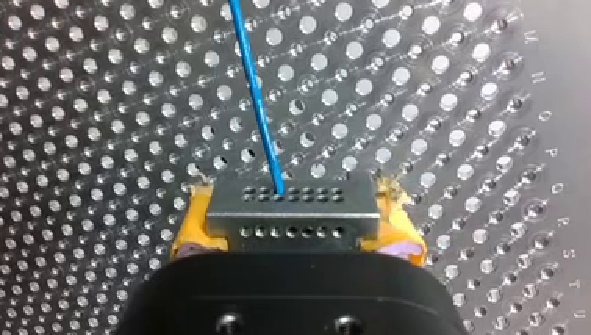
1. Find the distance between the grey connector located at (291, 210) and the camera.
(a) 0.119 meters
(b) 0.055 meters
a
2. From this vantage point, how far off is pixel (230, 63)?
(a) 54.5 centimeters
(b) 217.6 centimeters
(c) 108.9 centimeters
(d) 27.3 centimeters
d
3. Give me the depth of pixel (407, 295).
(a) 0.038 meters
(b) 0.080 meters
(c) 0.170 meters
b
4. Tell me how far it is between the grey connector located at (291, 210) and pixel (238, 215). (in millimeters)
14 millimeters.
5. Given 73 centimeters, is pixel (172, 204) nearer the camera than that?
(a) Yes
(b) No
a
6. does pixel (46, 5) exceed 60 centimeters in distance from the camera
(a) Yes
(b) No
b
